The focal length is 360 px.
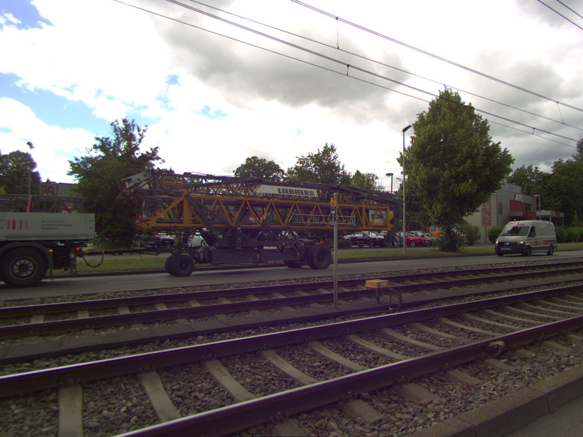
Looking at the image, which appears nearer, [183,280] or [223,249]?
[183,280]

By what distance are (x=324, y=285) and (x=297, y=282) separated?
2.78 feet

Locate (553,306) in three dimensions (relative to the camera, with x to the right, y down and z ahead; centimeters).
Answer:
(497, 162, 690)

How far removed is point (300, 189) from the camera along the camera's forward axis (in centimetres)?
1591

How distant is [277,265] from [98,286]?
28.2ft

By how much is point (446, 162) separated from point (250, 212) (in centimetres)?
1740

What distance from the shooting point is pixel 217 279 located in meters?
10.3

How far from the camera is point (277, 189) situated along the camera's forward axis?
1526 cm

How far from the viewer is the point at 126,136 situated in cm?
2033

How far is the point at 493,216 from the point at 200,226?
50.9m

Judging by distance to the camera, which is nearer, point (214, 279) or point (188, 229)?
point (214, 279)

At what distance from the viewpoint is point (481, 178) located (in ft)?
91.7

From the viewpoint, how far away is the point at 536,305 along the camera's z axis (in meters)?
6.98

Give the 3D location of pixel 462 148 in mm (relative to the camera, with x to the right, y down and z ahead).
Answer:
(11629, -4548, 24617)

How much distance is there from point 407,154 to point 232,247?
20.4 meters

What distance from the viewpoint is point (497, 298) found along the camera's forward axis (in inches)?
279

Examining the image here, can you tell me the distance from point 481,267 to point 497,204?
47153 mm

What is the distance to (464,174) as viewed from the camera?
25058 mm

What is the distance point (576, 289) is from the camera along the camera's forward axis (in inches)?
341

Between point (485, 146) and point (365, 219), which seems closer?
point (365, 219)

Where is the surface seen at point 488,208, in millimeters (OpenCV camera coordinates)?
(27956, -1351, 51497)

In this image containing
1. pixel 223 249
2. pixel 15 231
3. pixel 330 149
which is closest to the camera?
pixel 15 231

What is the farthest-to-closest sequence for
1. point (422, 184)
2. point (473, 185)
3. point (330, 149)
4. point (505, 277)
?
point (330, 149) > point (422, 184) > point (473, 185) > point (505, 277)
